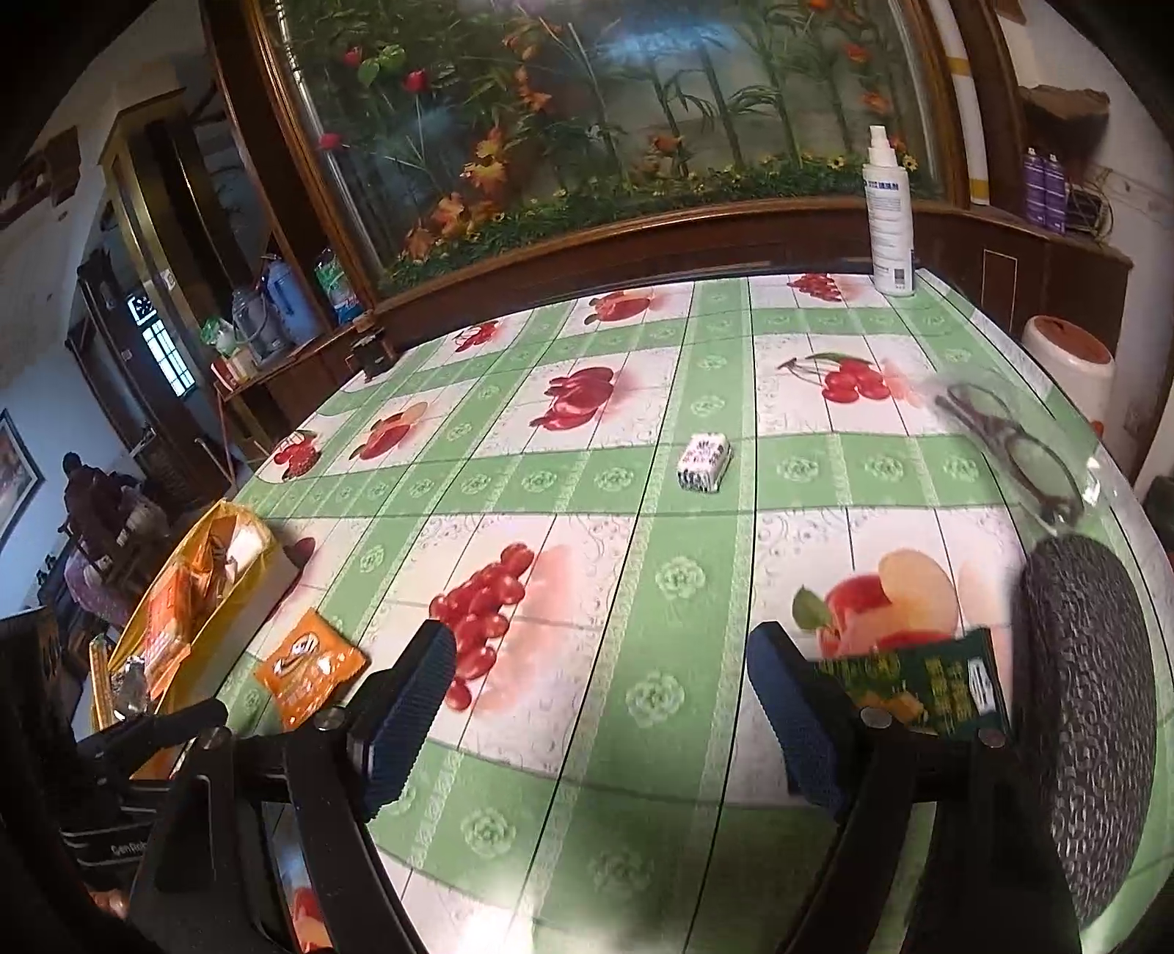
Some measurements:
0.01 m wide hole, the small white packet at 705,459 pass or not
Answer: No
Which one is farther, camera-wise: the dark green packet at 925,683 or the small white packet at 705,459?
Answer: The small white packet
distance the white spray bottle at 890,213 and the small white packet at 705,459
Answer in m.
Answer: About 0.326 m
